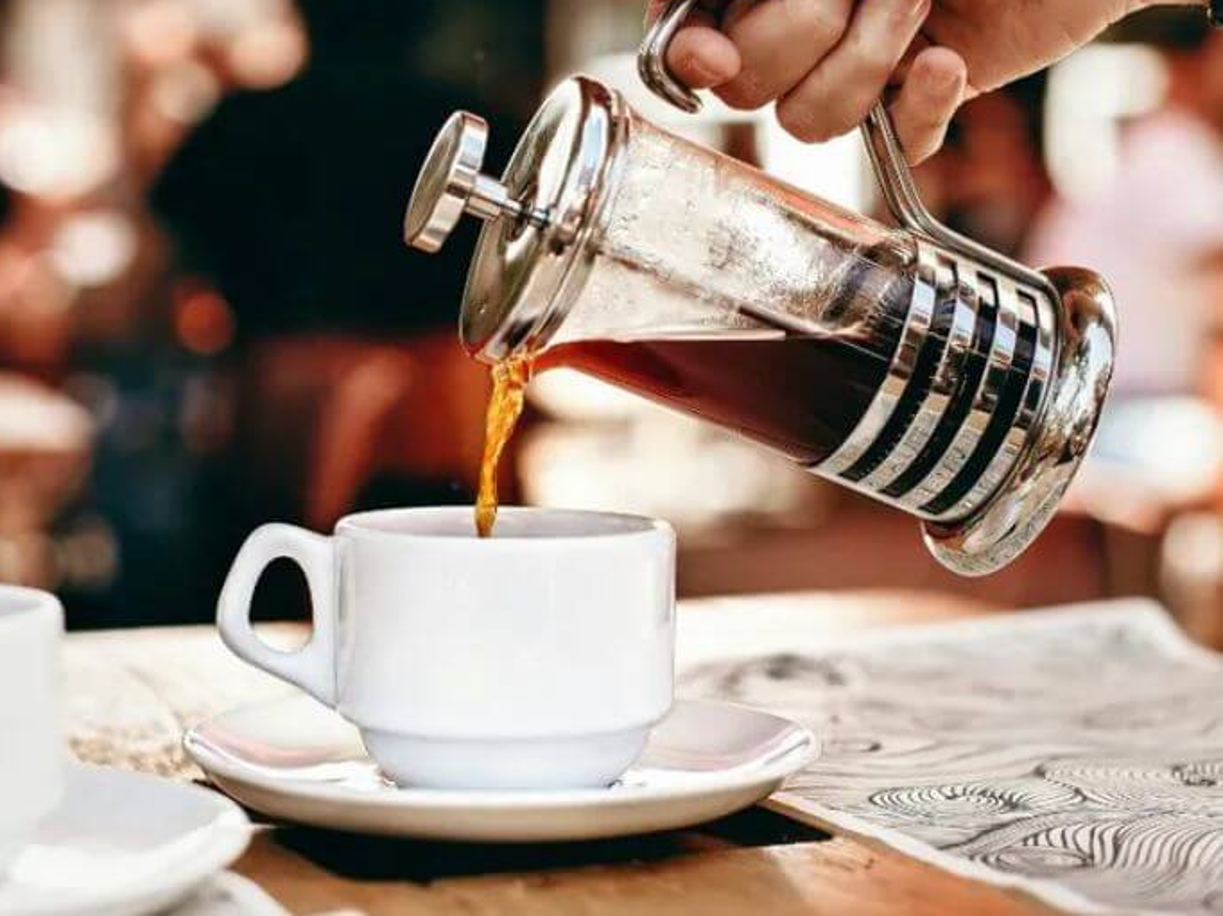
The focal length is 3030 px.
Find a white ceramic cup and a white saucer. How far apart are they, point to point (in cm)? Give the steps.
White ceramic cup: at (477, 640), depth ≈ 70.9 cm
White saucer: at (357, 798), depth ≈ 69.4 cm
Gap in the image plane ≈ 4.5 cm
Depth gap = 70.9 − 69.4 = 1.5 cm
Total distance = √(gap in the image plane² + depth gap²) = √(4.5² + 1.5²) = 4.7 cm
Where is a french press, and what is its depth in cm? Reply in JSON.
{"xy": [782, 311], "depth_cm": 74.6}
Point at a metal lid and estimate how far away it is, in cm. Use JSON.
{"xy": [520, 212], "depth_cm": 72.1}
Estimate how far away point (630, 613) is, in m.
0.72
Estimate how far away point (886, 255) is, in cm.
76.7
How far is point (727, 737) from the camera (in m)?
0.79
